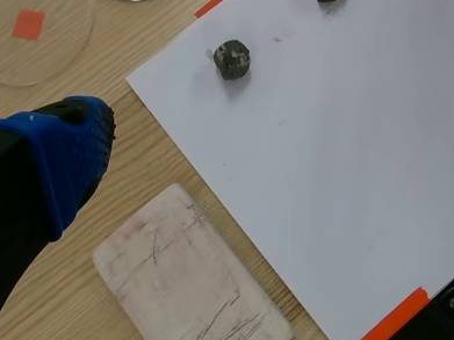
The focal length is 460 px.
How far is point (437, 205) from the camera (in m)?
0.247
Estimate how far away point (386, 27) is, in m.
0.279
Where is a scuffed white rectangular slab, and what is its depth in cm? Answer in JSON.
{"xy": [188, 286], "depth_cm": 23.6}
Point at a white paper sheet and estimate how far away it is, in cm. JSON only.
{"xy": [391, 118], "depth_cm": 26.3}
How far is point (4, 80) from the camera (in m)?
0.292
